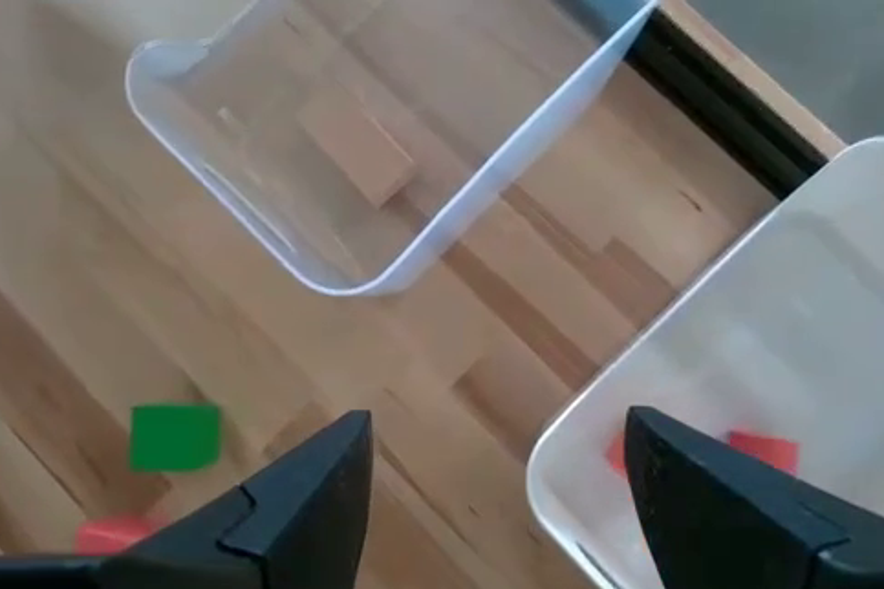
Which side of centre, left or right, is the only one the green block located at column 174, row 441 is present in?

Left.

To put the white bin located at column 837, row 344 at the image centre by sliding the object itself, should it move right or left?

Left.

